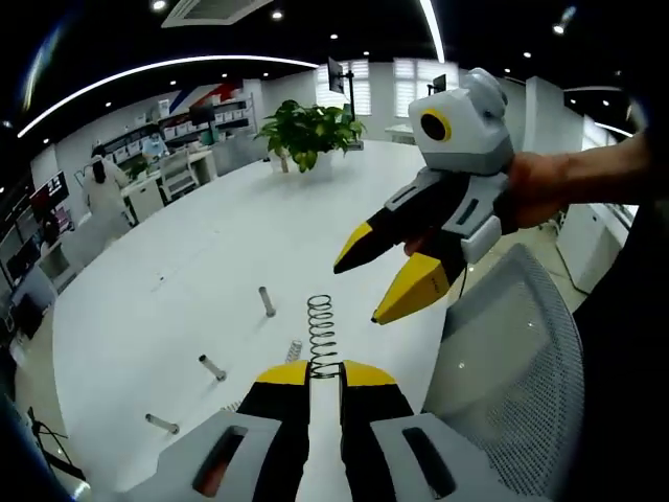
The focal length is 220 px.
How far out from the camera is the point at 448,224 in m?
0.12

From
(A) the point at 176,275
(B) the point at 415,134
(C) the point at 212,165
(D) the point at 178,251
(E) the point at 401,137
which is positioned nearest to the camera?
(B) the point at 415,134

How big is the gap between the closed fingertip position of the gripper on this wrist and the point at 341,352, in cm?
18.3

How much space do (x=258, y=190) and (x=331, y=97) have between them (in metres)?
5.62

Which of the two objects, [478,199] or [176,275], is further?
[176,275]

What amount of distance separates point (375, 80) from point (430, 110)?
604.9cm

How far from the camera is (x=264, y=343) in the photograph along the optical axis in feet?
0.99

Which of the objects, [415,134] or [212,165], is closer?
[415,134]

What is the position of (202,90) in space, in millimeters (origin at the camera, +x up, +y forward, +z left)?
(4582, 3854, 3414)

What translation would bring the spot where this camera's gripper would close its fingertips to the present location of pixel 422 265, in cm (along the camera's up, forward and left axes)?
(5.6, 0.1, -4.9)

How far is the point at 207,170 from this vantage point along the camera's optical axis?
263.4cm

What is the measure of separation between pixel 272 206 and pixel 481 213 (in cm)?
65.3

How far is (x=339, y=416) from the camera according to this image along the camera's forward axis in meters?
0.21

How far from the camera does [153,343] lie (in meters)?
0.29

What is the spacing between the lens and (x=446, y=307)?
0.33m

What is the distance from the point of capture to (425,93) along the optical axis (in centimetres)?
371.5

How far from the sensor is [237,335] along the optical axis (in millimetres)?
313

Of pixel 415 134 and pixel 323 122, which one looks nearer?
pixel 415 134

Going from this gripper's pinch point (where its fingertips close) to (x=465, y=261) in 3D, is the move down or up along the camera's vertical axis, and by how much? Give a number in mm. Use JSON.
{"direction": "up", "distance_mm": 58}

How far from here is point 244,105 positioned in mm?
4867

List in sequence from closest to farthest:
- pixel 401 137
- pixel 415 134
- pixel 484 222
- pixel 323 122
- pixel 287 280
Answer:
pixel 484 222 → pixel 415 134 → pixel 287 280 → pixel 323 122 → pixel 401 137

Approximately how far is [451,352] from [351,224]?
1.252 feet

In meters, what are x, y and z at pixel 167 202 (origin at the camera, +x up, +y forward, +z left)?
(0.777, 2.288, 2.143)

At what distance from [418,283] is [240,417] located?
0.340 feet

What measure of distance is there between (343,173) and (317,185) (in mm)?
184

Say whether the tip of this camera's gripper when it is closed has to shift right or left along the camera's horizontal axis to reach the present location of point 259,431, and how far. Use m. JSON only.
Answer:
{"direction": "left", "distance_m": 0.024}

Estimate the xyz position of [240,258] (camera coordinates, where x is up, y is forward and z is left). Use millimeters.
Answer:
(5, 471, 199)
